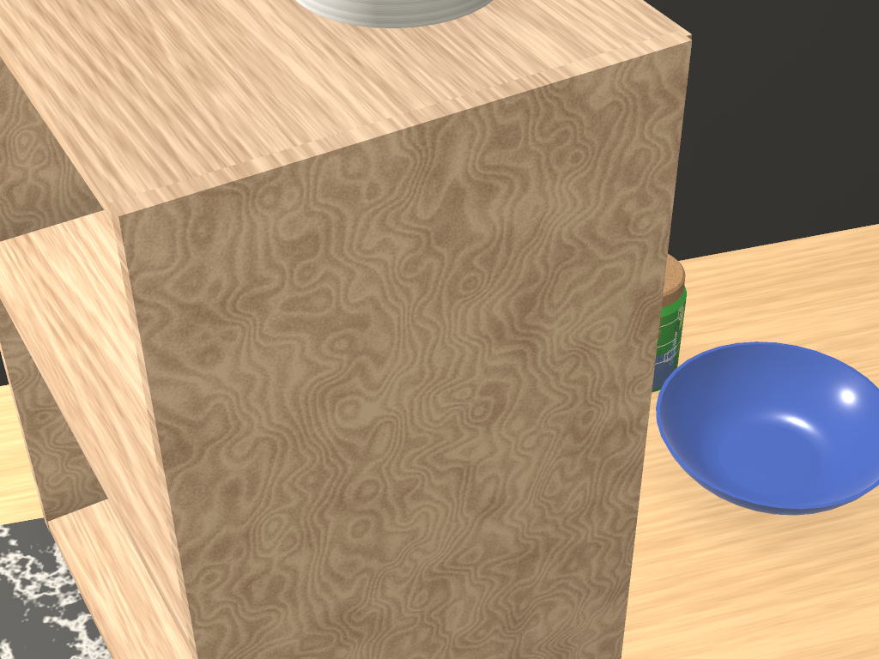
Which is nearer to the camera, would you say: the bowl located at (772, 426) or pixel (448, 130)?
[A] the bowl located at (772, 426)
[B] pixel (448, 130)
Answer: [B] pixel (448, 130)
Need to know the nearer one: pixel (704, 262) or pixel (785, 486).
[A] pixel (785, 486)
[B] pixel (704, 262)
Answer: [A] pixel (785, 486)
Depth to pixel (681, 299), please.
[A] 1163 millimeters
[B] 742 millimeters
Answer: [A] 1163 millimeters
